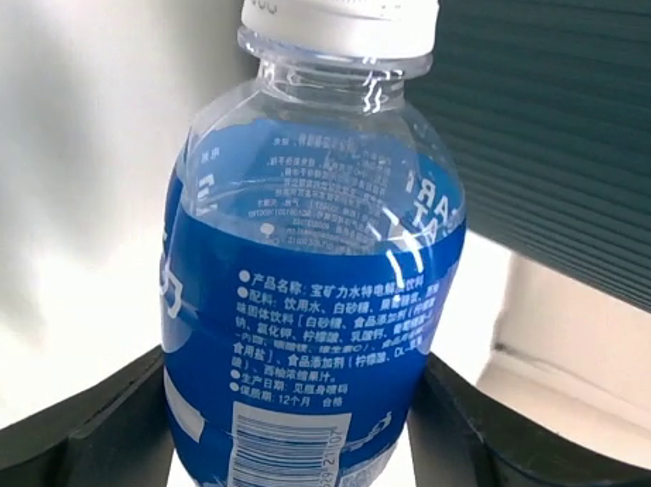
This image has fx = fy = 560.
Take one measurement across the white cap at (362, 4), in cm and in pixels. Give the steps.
Actual size ≈ 3.3 cm
Edge pixels: (245, 4), (437, 4)
Size in the image = 437 - 245 = 192 px
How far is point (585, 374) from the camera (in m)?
0.970
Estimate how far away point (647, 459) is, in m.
0.958
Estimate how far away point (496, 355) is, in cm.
107.9
